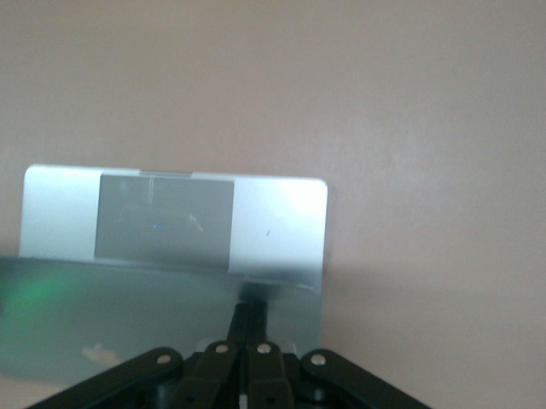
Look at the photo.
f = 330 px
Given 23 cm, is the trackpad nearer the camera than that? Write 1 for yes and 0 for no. 0
